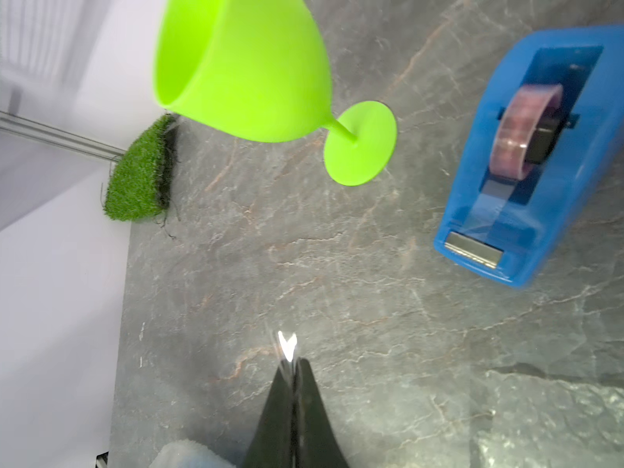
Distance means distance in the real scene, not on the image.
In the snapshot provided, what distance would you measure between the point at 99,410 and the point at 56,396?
3.81 inches

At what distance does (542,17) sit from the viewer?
17.7 cm

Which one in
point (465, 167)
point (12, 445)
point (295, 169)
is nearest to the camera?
point (465, 167)

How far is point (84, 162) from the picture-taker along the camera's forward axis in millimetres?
651

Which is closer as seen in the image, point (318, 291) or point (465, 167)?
point (465, 167)

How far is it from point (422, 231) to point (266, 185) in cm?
19.3

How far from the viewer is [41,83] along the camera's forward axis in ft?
1.557

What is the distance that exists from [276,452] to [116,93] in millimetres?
689

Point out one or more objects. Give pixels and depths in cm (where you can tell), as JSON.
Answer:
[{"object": "blue tape dispenser", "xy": [546, 154], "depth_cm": 13.3}, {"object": "lime green wine glass", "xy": [250, 73]}]

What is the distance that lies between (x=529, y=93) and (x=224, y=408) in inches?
15.34

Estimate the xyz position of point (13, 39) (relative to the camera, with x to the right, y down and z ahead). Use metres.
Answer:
(-0.503, -0.304, 0.391)

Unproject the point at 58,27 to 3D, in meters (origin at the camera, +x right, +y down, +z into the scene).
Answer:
(-0.407, -0.308, 0.379)

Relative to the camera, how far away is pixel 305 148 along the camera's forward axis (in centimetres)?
29.2

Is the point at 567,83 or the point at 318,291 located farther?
the point at 318,291

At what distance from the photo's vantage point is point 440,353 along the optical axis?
0.188 metres

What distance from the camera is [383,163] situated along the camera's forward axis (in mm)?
230

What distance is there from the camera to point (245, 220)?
0.345 metres

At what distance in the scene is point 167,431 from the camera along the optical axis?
405 mm
